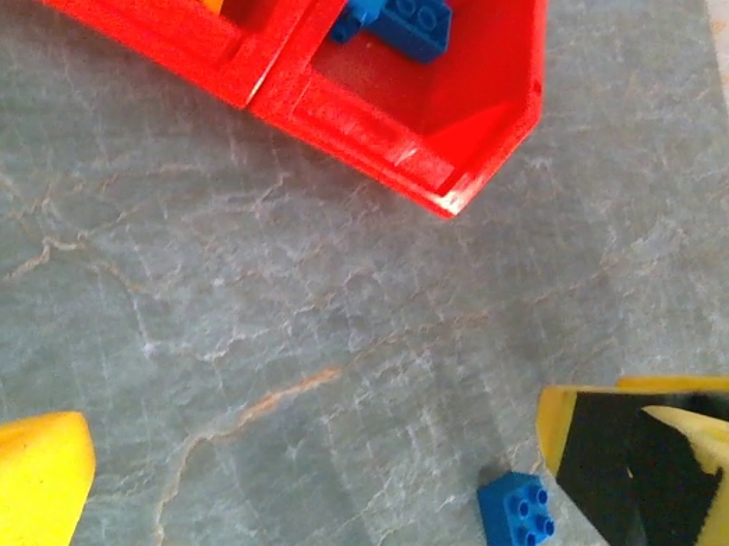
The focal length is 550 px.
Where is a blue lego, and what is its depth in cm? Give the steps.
Position in the image: (517, 523)
Endpoints: (482, 522), (547, 507)
Apparent size = √((547 − 482)² + (522 − 507)²) = 67 px
Real size ≈ 3.7 cm
Depth = focal length × real size / apparent size = 550 × 3.7 / 67 = 30.4 cm
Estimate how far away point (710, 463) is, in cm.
7.2
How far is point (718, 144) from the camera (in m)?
0.58
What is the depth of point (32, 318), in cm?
19.5
